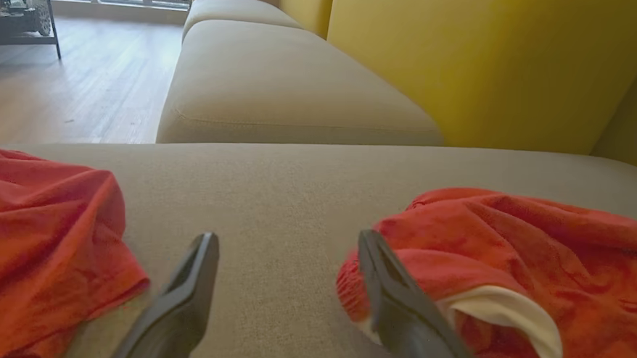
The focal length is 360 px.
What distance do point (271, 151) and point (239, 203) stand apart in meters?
0.13

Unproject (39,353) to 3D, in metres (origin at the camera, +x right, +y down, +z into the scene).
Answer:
(-0.135, 0.084, 0.151)

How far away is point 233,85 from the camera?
2.327 ft

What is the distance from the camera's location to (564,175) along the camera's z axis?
1.633ft

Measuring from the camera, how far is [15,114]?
1.27 metres

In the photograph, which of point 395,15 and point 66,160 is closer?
point 66,160

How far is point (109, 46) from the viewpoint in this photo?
238.3 cm

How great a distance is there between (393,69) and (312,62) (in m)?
0.24

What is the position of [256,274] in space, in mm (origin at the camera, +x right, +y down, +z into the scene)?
(-43, 67, 242)

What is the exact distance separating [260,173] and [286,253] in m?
0.13

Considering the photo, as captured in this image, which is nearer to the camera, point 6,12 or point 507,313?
point 507,313

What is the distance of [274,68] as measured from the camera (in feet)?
2.82

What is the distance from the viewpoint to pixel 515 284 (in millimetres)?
161

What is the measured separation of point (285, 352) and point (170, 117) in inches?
21.83

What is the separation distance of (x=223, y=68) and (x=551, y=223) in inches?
28.55

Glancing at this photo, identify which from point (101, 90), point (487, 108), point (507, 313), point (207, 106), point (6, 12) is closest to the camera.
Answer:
point (507, 313)

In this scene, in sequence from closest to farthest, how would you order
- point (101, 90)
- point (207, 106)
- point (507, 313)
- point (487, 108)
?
point (507, 313), point (207, 106), point (487, 108), point (101, 90)

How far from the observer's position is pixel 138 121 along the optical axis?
1379 millimetres

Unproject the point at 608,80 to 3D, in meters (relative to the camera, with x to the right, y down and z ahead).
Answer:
(0.554, -0.189, 0.727)

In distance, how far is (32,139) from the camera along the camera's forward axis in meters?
1.12

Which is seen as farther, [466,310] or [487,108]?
[487,108]

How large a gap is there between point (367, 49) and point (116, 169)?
3.435ft

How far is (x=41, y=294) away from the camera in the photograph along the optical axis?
163mm
